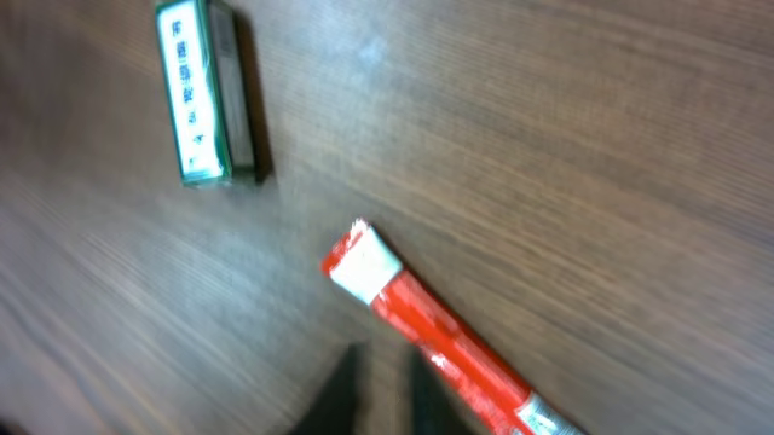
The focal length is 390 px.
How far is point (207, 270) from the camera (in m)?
0.243
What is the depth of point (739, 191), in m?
0.147
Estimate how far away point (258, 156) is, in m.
0.220
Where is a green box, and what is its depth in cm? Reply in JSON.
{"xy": [195, 22], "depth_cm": 19.2}
